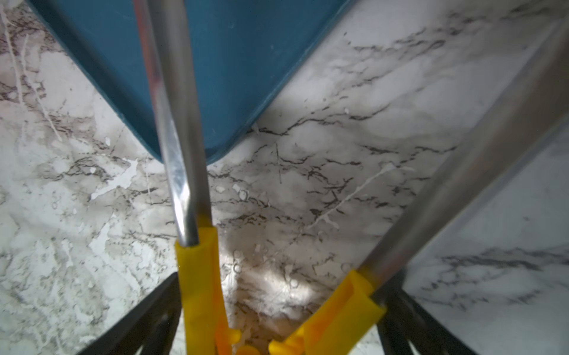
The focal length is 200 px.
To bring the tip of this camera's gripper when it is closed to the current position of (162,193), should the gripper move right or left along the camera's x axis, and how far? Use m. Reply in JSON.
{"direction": "left", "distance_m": 0.070}

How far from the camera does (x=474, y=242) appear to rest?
3.23 inches

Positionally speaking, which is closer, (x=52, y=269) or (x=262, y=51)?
(x=262, y=51)

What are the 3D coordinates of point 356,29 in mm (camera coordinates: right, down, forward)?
(35, -59, 87)

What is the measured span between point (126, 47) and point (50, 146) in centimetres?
9.6

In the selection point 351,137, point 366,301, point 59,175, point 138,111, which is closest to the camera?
point 366,301

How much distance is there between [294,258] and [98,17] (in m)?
0.174

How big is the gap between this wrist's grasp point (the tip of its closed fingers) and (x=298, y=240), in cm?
2.2

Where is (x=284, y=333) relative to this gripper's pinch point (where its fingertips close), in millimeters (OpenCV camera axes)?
(3, 30, 12)

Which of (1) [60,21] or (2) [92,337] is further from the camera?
(2) [92,337]

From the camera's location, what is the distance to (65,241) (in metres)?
0.147

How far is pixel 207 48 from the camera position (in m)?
0.103

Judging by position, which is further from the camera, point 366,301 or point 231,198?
point 231,198

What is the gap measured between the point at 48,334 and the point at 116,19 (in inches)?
9.01

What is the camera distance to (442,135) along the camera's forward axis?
0.270ft

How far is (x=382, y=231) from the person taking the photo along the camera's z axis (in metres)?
0.091

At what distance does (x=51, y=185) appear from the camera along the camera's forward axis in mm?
146

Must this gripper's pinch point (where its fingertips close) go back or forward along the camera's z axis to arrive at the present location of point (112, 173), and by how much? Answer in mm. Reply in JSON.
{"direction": "forward", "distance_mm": 35}

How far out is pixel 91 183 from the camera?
13.6 cm

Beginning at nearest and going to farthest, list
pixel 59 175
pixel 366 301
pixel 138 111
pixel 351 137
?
pixel 366 301 < pixel 351 137 < pixel 138 111 < pixel 59 175

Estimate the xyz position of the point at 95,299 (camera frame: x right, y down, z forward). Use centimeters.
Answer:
(-13.1, 8.6, 14.3)

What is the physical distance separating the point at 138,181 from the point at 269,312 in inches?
4.22

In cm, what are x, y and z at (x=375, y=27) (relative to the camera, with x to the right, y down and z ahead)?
(4.2, -5.8, 8.5)

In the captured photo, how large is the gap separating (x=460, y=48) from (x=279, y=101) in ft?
0.248

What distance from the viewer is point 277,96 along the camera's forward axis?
0.321 feet

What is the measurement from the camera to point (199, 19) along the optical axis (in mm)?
103
